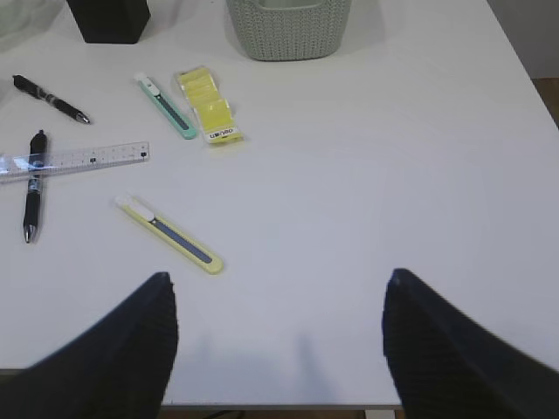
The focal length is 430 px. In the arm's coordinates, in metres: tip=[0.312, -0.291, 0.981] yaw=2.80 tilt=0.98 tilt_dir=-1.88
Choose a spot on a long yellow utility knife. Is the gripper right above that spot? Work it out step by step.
Long yellow utility knife: at (169, 234)
Spot straight below the gripper: (289, 388)
Error right in the image ~ -0.102 m
Error up in the image ~ 0.128 m
Image right, in the arm's axes = (cos(yaw), sin(yaw)) = (cos(2.80), sin(2.80)) = (-0.942, 0.335)
Image up, in the arm's axes = (-sin(yaw), cos(yaw)) = (-0.335, -0.942)
Move = error right * image right + error up * image up = -0.102 * (-0.942, 0.335) + 0.128 * (-0.335, -0.942) = (0.053, -0.155) m
Goal = tip + move = (0.312, -0.291) + (0.053, -0.155) = (0.365, -0.446) m
Distance to move = sqrt(0.053**2 + (-0.155)**2) = 0.164 m
Lined up (within 0.02 m)? 0.164 >= 0.02, so no
